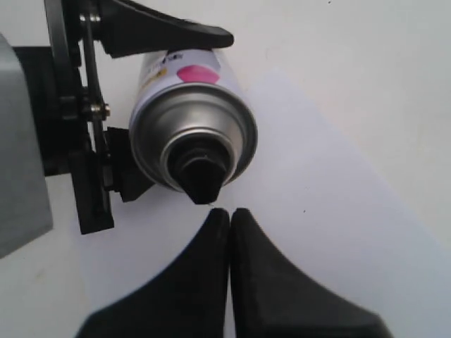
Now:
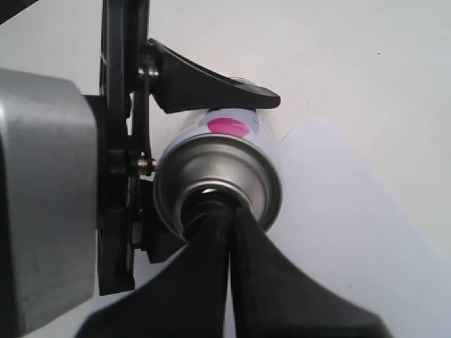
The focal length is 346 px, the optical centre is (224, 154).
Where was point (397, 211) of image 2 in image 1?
[346, 140]
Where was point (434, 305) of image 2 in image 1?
[377, 216]
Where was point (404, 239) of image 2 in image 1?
[351, 163]
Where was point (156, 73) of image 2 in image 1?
[98, 18]
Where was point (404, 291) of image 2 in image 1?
[352, 207]
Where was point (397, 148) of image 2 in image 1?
[346, 82]
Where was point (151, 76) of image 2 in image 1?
[93, 22]
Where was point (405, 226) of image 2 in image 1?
[353, 152]
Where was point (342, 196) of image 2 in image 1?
[298, 131]
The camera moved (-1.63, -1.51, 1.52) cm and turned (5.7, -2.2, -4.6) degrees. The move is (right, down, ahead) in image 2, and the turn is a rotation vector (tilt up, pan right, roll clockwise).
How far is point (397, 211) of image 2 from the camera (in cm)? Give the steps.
Same point in image 1: (346, 140)
Lens distortion: small
With the camera's turn undone = (346, 140) rotated by (-5.7, 2.2, 4.6) degrees = (361, 185)
Disparity in x = 361 - 397 = -36 px
Pixels from centre = 361 - 224 = 137 px
Depth = (focal length × move right - pixels from centre × move ahead) / disparity = (346 × (-1.63) - 137 × 1.52) / (-36) = (-563.98 - 208.24) / (-36) = -772.22 / (-36) = 21.5 cm
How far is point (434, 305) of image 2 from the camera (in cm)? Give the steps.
Same point in image 1: (377, 216)
Lens distortion: small
With the camera's turn undone = (377, 216) rotated by (-5.7, 2.2, 4.6) degrees = (390, 267)
Disparity in x = 390 - 434 = -44 px
Pixels from centre = 390 - 224 = 166 px
Depth = (focal length × move right - pixels from centre × move ahead) / disparity = (346 × (-1.63) - 166 × 1.52) / (-44) = (-563.98 - 252.32) / (-44) = -816.3 / (-44) = 18.6 cm
